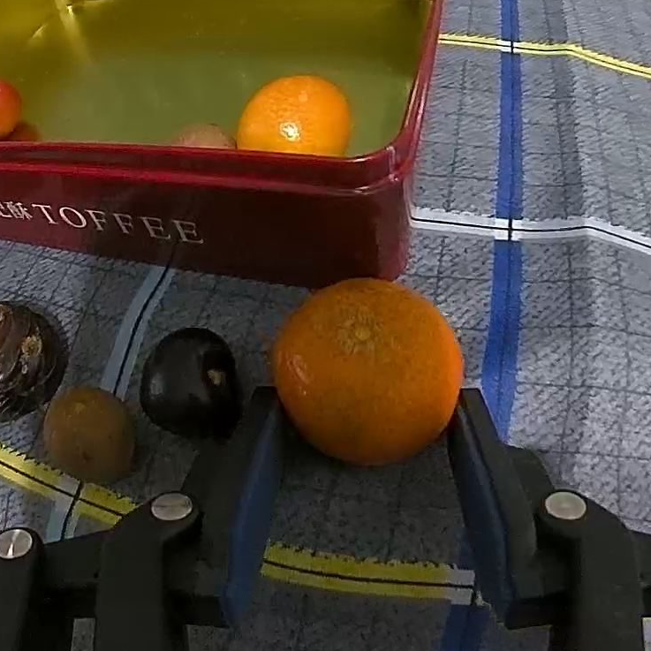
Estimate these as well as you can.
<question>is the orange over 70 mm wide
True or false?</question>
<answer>False</answer>
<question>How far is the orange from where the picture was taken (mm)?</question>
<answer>103 mm</answer>
